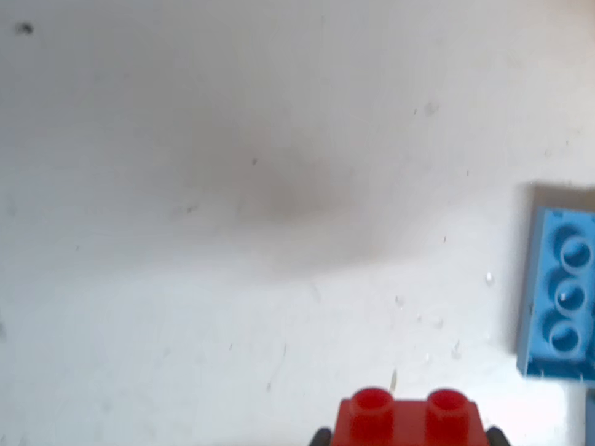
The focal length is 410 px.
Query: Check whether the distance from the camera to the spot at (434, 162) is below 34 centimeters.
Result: Yes.
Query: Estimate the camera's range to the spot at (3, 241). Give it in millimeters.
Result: 199
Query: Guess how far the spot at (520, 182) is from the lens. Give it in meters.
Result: 0.152
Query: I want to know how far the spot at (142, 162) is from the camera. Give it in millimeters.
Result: 184
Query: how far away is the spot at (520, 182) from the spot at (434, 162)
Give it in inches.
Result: 1.4
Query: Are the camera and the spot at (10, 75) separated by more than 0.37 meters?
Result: No.
